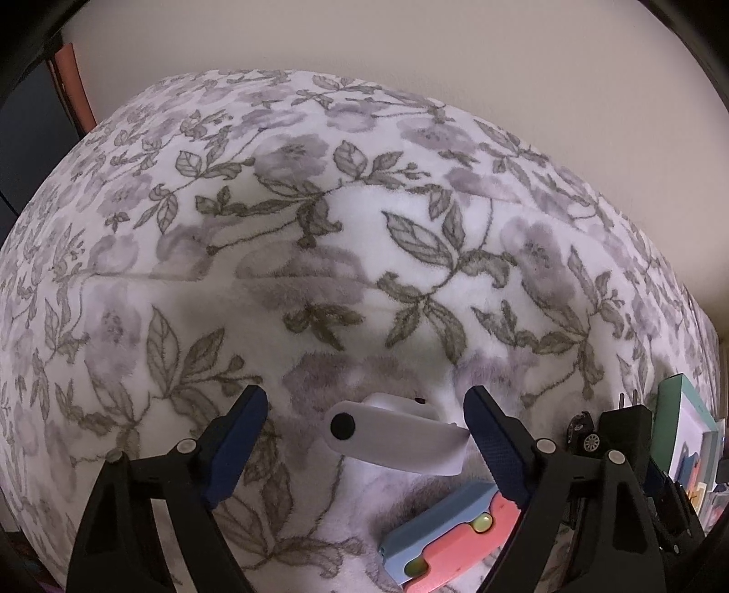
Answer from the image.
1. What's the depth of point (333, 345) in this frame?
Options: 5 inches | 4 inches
5 inches
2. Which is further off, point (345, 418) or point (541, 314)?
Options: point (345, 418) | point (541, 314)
point (541, 314)
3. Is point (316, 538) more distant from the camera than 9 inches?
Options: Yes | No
No
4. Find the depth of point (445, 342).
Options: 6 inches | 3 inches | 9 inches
6 inches
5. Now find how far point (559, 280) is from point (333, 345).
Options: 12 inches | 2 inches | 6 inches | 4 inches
6 inches
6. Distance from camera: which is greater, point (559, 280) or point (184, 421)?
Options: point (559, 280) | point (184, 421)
point (559, 280)
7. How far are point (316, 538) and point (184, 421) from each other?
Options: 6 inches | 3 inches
3 inches
